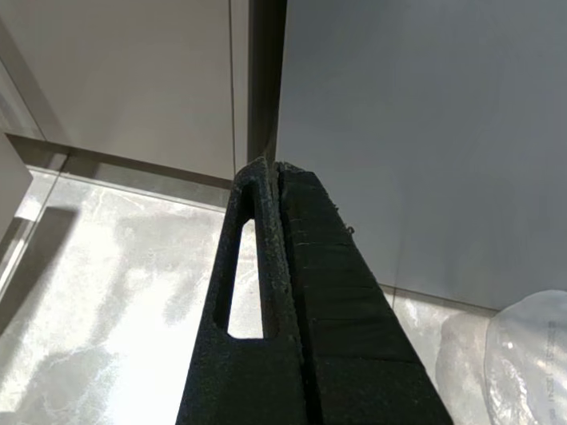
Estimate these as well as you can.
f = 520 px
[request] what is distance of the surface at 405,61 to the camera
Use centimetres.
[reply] 42.8
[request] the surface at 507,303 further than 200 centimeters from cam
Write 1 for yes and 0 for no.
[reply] 0
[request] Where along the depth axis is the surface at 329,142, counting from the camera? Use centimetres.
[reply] 55.3
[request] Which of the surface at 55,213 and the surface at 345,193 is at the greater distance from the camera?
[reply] surface at 55,213
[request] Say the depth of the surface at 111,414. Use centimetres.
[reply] 77.2
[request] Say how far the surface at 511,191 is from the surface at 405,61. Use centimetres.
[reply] 21.8
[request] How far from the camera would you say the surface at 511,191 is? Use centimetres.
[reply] 56.3
